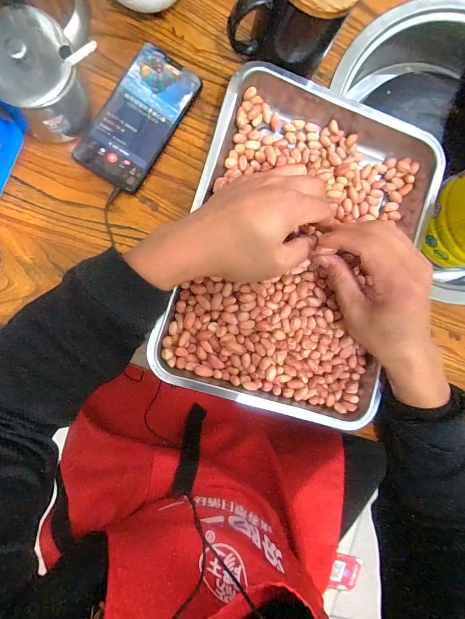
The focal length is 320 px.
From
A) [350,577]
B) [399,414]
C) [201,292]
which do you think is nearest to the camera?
[201,292]

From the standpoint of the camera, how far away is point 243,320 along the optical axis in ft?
1.087

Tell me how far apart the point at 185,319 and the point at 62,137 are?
0.230m

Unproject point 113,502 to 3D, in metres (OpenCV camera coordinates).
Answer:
(-0.174, 0.283, 0.466)

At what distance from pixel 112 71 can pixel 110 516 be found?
0.567m

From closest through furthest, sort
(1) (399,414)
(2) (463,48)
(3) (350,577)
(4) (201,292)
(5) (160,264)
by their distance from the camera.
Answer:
(5) (160,264) → (4) (201,292) → (1) (399,414) → (2) (463,48) → (3) (350,577)

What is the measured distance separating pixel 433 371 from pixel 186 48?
0.435 m

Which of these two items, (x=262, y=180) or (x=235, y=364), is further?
(x=235, y=364)

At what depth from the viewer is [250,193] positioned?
0.257 metres

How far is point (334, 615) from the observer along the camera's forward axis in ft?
4.095

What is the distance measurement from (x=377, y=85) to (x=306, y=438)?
58.7 centimetres

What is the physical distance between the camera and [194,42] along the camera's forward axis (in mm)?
362

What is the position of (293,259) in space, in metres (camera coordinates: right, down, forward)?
(0.054, -0.044, 0.281)

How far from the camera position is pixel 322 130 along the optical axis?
0.373m

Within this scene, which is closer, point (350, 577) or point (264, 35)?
point (264, 35)

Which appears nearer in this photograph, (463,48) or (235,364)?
(235,364)

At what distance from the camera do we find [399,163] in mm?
384

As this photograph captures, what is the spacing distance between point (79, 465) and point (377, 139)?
628 millimetres

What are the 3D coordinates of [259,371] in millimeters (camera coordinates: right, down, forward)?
(29, 68, 349)

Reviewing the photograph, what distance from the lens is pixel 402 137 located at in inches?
14.74

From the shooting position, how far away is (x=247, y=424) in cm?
58.7

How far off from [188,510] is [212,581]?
0.326 feet

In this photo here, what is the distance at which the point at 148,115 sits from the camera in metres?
0.342
